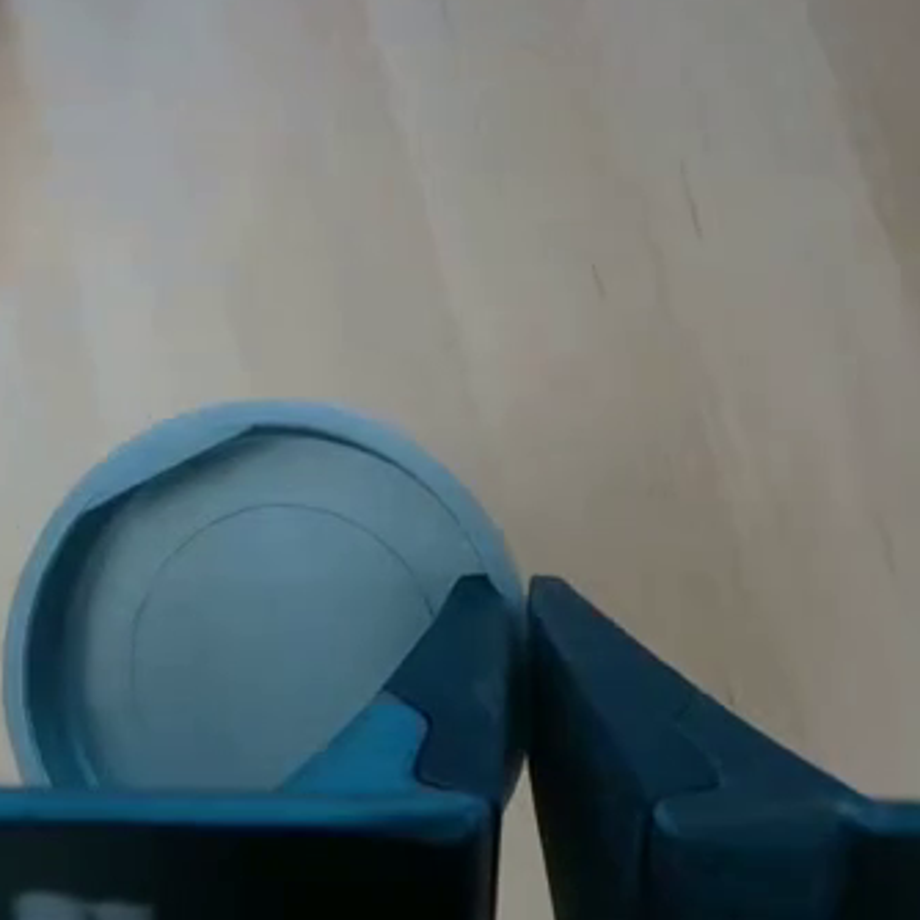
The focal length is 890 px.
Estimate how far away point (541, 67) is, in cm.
20.9
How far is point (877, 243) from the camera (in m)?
0.19
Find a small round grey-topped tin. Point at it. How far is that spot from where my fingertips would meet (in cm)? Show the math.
Where the fingertips would meet: at (506, 618), depth: about 11.0 cm
Small round grey-topped tin: at (254, 552), depth: about 11.6 cm
Forward = object depth - fingertip depth = 11.6 - 11.0 = 0.6 cm
Right of the fingertips: about -3.2 cm
Down from the fingertips: about -0.7 cm
Total distance = sqrt(forward^2 + right^2 + down^2) = sqrt(0.6^2 + (-3.2)^2 + (-0.7)^2) = 3.3 cm
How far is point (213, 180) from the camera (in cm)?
22.5
